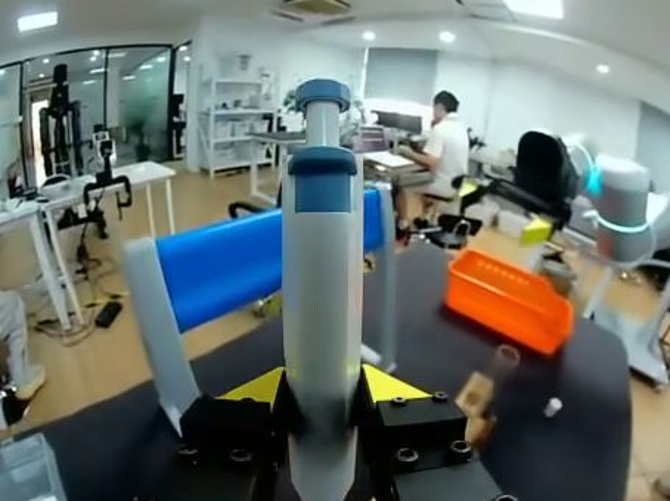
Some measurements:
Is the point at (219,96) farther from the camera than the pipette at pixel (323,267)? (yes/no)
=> Yes
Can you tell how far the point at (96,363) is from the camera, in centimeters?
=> 115.4cm
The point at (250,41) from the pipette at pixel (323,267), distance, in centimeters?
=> 523.9cm
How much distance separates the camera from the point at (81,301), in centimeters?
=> 151.1cm
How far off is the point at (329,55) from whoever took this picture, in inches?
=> 205.5in
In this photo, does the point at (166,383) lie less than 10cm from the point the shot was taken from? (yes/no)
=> No
